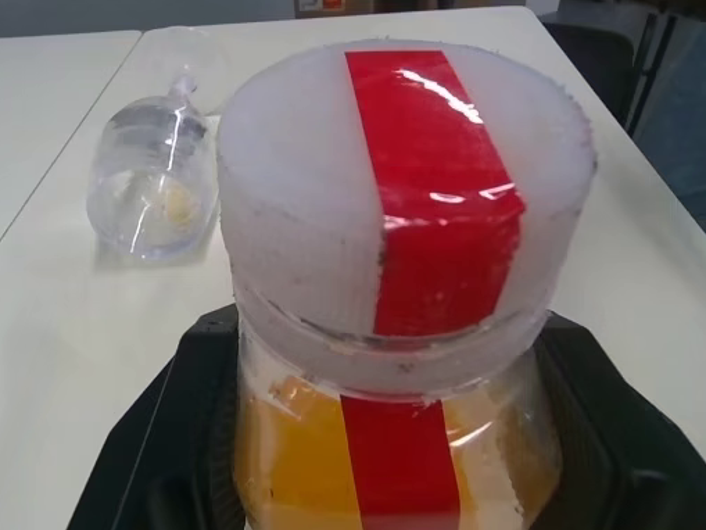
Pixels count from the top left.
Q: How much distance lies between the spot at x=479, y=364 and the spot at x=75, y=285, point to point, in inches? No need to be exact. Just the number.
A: 11
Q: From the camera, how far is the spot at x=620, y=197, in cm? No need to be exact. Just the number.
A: 33
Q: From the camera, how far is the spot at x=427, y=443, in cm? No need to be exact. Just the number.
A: 6
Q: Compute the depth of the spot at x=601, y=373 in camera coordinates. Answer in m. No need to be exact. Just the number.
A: 0.07
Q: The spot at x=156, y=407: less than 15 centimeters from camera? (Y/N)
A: Y
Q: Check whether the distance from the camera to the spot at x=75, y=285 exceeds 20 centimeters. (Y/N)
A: Y
